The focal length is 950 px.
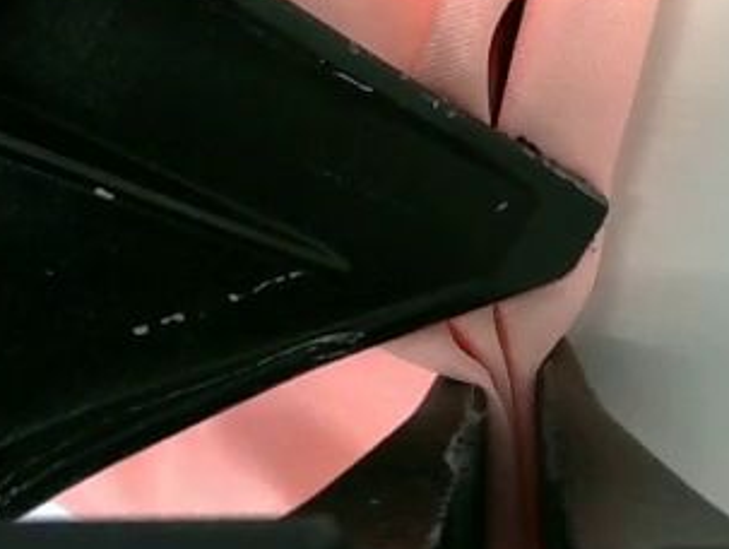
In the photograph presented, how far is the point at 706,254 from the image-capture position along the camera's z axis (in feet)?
0.410

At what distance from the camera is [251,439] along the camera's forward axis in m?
0.192

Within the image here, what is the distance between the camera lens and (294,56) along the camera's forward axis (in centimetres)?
9.6

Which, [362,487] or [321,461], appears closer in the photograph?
[362,487]

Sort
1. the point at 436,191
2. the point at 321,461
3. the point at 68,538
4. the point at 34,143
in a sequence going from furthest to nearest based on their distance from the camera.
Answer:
the point at 321,461 > the point at 436,191 > the point at 34,143 > the point at 68,538

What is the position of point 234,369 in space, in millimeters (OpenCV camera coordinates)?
(-14, 10, 109)

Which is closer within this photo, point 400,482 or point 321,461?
point 400,482

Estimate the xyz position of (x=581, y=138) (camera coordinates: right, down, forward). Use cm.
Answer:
(2.9, -1.8, 12.4)

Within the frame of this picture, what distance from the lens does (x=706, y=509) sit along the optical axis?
0.082 meters

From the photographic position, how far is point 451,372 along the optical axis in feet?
0.423

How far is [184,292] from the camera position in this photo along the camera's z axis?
10.4 cm

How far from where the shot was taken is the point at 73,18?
3.40 inches

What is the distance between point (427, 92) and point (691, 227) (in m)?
0.045

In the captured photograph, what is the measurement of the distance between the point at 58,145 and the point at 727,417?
0.094 m

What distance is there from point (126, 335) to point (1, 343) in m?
0.012

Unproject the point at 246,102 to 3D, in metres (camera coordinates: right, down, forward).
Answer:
(-0.011, -0.017, 0.096)

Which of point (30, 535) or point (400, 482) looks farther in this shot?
point (400, 482)

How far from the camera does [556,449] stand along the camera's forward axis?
10.0 cm

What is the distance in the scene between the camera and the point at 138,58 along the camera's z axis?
91mm

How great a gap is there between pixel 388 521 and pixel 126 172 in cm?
4.2

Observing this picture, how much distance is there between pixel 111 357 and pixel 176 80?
0.031 m

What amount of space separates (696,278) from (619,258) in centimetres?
1.3

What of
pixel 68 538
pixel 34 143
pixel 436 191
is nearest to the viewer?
pixel 68 538
